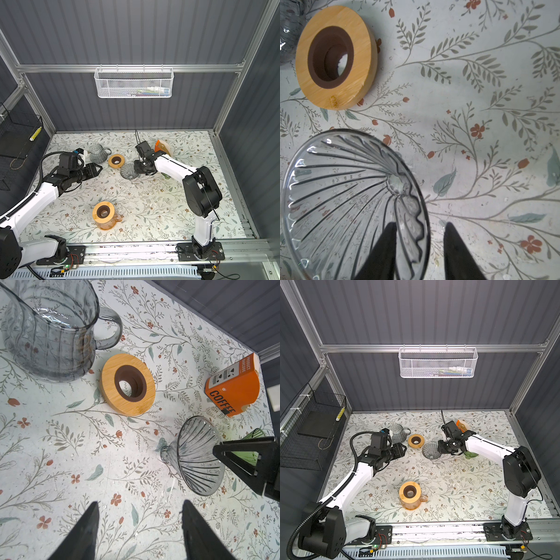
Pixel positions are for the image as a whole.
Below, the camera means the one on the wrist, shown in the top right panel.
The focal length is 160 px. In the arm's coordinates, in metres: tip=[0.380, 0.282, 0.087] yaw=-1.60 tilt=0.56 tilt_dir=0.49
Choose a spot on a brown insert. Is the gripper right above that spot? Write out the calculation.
Brown insert: at (335, 56)
Going straight down, the gripper lands at: (440, 192)
Gap right in the image ≈ -0.121 m
Gap up in the image ≈ 0.144 m
Image right, in the arm's axes = (cos(yaw), sin(yaw)) = (cos(-1.60), sin(-1.60)) = (-0.029, -1.000)
Image up, in the arm's axes = (-sin(yaw), cos(yaw)) = (1.000, -0.029)
Move = gap right × image right + gap up × image up = -0.121 × (-0.029, -1.000) + 0.144 × (1.000, -0.029) = (0.148, 0.117) m
New position = tip + move = (0.380, 0.282) + (0.148, 0.117) = (0.528, 0.399) m
Length of the move = √(0.148² + 0.117²) = 0.189 m
Lined up (within 0.02 m)? 0.189 ≥ 0.02, so no
